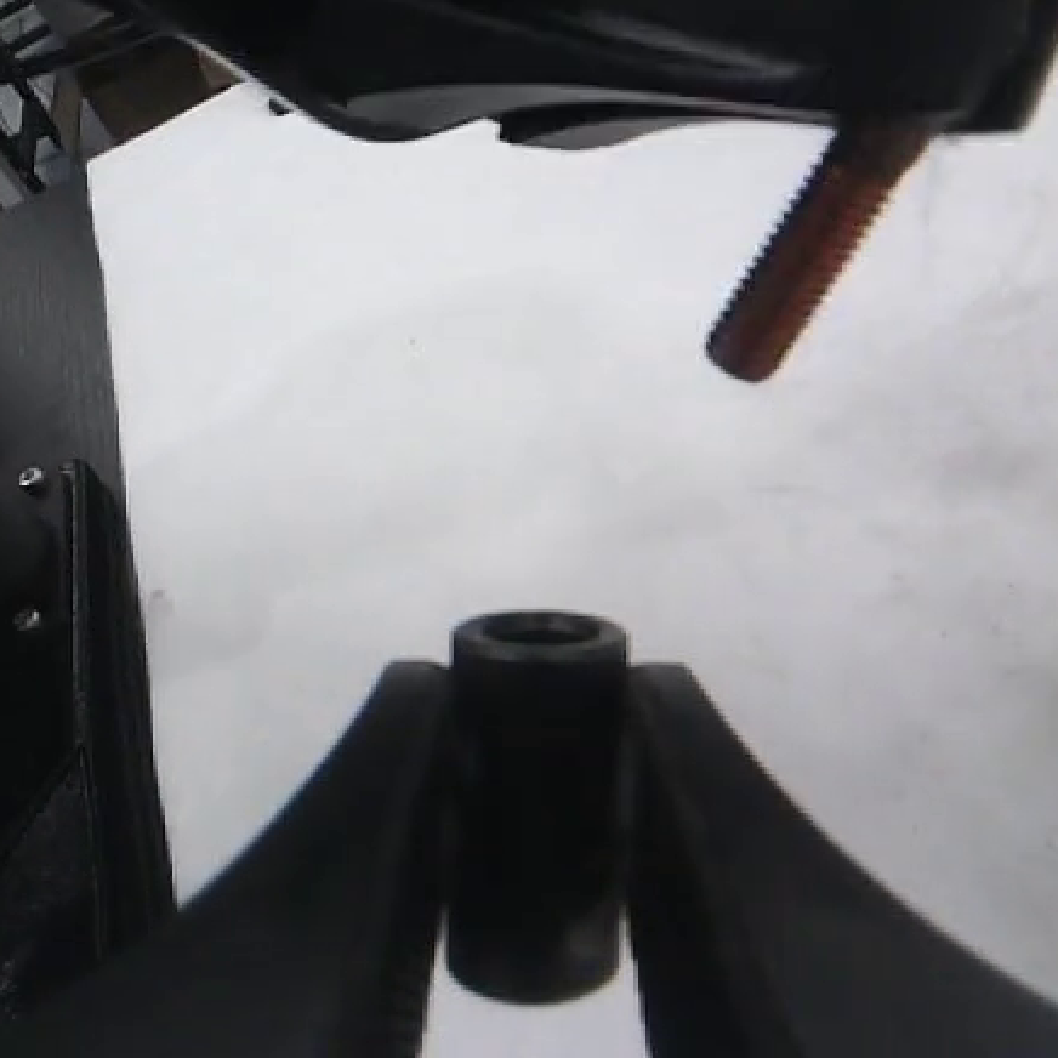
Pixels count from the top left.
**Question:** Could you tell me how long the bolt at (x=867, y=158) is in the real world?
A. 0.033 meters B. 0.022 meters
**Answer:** A.

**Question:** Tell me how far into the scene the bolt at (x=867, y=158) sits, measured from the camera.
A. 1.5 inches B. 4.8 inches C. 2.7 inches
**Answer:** B.

